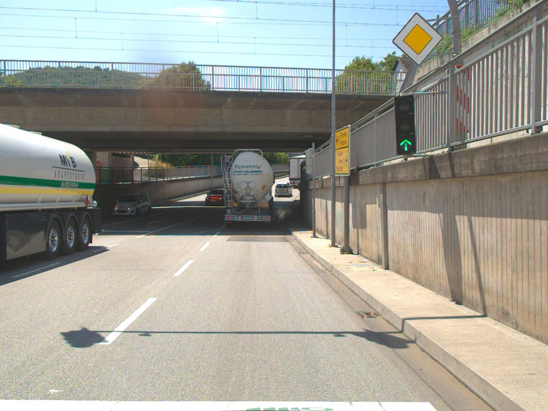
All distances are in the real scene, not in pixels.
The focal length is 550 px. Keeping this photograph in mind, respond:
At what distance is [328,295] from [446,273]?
2.10 metres

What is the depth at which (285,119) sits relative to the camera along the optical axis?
100 feet

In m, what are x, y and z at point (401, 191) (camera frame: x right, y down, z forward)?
(2.50, -0.25, 10.88)

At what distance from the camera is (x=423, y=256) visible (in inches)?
381

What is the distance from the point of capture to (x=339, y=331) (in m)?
6.93

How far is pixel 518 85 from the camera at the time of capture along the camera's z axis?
6.33 metres

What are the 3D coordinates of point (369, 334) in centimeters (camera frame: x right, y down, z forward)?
(116, 150, 679)

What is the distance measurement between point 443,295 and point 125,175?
4023 cm

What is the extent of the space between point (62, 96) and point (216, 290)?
18.9 metres

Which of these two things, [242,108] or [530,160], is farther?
[242,108]

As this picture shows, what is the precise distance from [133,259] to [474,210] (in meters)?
10.2

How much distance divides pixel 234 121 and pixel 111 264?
55.3 feet

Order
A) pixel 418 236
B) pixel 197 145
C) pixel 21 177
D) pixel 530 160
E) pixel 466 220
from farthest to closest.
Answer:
pixel 197 145, pixel 21 177, pixel 418 236, pixel 466 220, pixel 530 160

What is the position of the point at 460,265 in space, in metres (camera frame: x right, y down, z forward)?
(2.68, 0.82, 8.00)

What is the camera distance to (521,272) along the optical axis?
6258 millimetres

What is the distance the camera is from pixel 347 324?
7.37m

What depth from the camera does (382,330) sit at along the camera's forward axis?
701cm

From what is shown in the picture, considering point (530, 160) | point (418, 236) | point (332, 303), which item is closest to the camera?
point (530, 160)

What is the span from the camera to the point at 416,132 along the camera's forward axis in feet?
28.7

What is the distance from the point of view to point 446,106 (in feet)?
28.3

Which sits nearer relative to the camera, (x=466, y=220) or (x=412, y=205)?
(x=466, y=220)

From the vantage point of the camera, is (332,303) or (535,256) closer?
(535,256)

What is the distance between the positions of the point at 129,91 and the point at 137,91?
0.36 m
